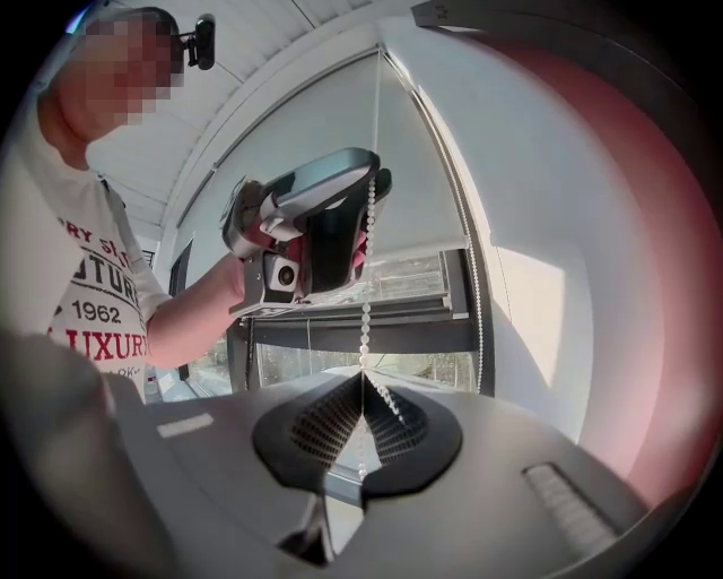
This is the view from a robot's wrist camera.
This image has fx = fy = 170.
Query: For pixel (322,244) and pixel (331,346), which is farther from the camera? Return JSON.
Result: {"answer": "pixel (331,346)"}
Query: What's the depth of pixel (395,345) in this frame? In meters, please. Return JSON.
Result: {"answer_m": 0.385}
Query: Looking at this photo, what's the depth of pixel (362,225)? In meters, please. Return JSON.
Result: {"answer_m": 0.157}
Query: Please tell me the depth of pixel (314,300) as seen from the camera. In meters, please. Return JSON.
Result: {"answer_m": 0.189}
